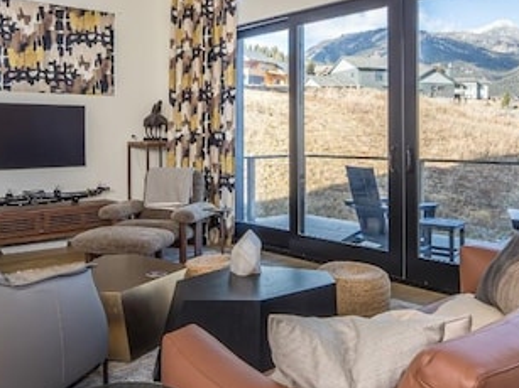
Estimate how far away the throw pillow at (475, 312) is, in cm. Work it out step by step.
Edges: (432, 312), (503, 315)
Real size ≈ 30.1 cm
Size in pixels = √((503 - 432)² + (315 - 312)²) = 71 px
Focal length ≈ 640 px
Distance from the camera = focal length × real size / size in pixels = 640 × 30.1 / 71 = 271.3 cm
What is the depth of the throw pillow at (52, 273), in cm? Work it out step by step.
Edges: (6, 279), (91, 267)
Real size ≈ 33.9 cm
Size in pixels = √((91 - 6)² + (279 - 267)²) = 86 px
Distance from the camera = focal length × real size / size in pixels = 640 × 33.9 / 86 = 252.3 cm
